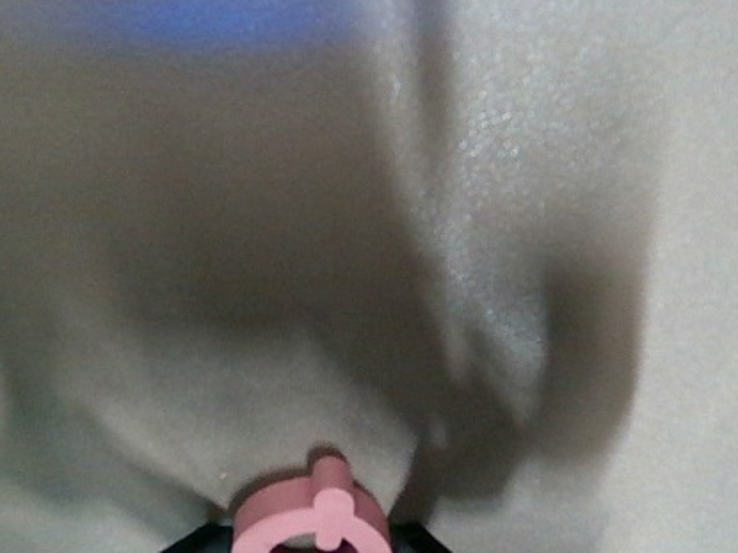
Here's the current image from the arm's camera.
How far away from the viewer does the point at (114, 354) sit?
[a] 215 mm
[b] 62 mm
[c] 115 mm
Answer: c
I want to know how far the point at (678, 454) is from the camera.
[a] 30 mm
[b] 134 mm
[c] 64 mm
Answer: b
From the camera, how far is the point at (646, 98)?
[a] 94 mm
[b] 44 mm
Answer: a
